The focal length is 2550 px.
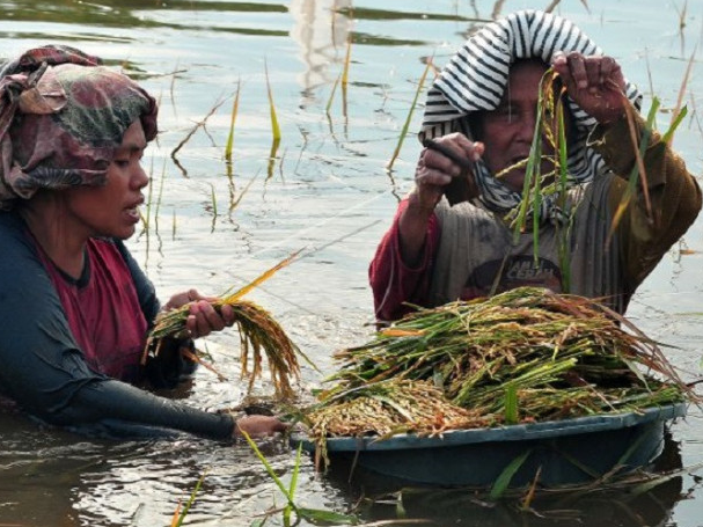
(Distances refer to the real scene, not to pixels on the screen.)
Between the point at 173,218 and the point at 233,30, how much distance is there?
7014mm

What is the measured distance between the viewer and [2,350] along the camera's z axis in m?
7.62

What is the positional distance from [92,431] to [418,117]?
7821 millimetres

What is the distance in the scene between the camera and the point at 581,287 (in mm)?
8400

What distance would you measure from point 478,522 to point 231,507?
704 mm

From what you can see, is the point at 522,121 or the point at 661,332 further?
the point at 661,332

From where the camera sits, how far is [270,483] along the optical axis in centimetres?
738

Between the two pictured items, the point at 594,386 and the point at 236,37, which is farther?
the point at 236,37

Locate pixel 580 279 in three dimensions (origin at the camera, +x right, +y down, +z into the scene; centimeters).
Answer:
(76, 5, 840)

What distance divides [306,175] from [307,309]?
2778 mm

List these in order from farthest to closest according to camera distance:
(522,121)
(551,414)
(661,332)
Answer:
(661,332) → (522,121) → (551,414)

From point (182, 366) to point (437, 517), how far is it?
2.33m

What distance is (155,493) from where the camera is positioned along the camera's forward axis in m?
7.26

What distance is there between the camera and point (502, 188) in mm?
8173

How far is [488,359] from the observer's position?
7077 millimetres

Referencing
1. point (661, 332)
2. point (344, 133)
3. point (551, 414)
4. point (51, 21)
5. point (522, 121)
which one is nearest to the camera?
point (551, 414)

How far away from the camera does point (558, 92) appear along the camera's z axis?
802 cm

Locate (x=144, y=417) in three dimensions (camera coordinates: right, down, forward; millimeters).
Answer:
(-635, 472, 7797)

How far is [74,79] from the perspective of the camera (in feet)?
25.6

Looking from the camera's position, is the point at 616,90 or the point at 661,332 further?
the point at 661,332

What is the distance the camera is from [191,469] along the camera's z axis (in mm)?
7581

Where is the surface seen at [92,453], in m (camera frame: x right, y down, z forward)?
(-0.79, 0.58, 7.78)

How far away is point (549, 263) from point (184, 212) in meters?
4.41
